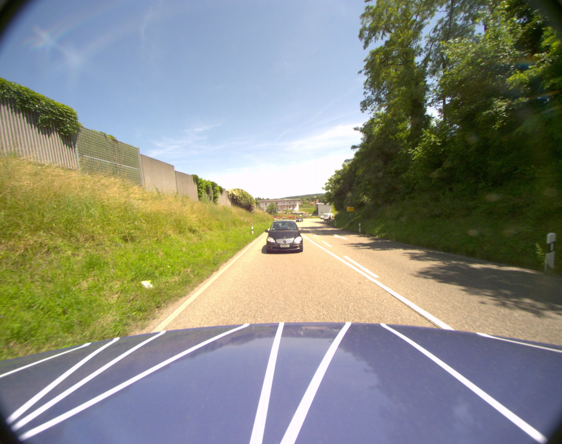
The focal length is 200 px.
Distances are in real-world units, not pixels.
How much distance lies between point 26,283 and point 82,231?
217 cm

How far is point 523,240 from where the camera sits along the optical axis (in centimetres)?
652

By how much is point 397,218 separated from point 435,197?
3255 millimetres

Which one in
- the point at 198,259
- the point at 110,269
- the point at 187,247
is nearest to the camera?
the point at 110,269

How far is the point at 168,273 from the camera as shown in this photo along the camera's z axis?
5.41 meters

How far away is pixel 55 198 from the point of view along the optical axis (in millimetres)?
4597

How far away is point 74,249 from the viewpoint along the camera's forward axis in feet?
15.1

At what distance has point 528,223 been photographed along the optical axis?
6910 mm

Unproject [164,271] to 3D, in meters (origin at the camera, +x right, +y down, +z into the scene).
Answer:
(-3.32, 1.32, 5.55)

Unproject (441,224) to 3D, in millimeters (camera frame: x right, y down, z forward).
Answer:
(8751, 42, 10862)

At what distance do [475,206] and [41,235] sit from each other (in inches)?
596

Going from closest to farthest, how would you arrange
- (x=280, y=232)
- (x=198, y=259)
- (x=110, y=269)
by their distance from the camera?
(x=110, y=269) < (x=198, y=259) < (x=280, y=232)

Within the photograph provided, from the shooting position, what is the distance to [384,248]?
33.7 feet

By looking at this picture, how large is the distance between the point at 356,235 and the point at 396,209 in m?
4.07

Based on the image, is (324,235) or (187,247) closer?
(187,247)

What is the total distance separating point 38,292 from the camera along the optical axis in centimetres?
320

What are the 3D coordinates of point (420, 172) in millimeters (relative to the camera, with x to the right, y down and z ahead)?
(9198, -3427, 13133)

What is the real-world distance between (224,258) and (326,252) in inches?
193

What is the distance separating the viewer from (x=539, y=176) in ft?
23.0

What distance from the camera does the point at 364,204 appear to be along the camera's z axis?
2918 cm

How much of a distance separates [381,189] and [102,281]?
2283 cm

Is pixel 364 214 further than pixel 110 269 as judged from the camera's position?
Yes

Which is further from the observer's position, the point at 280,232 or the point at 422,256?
the point at 280,232
